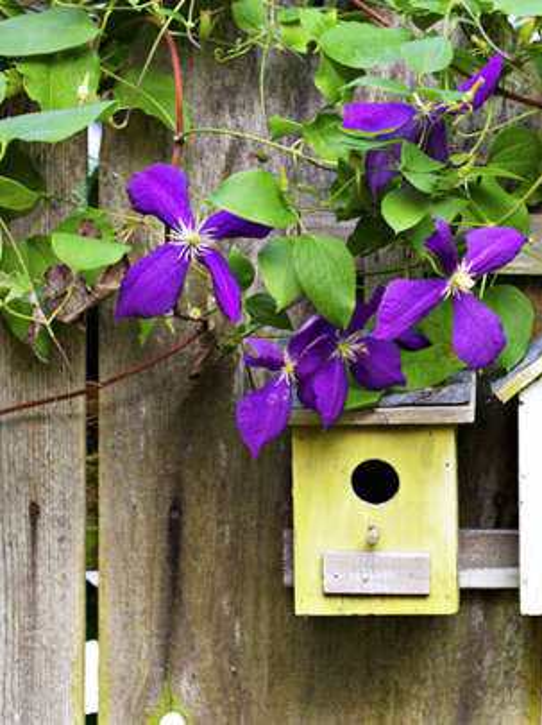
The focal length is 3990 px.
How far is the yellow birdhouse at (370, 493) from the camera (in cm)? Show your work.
Endpoints: (389, 394), (389, 616)
True size ≈ 14.1 cm
Size in the image = 616 − 394 = 222 px
Distance from the camera = focal length × true size / size in the image = 3990 × 14.1 / 222 = 253.4 cm
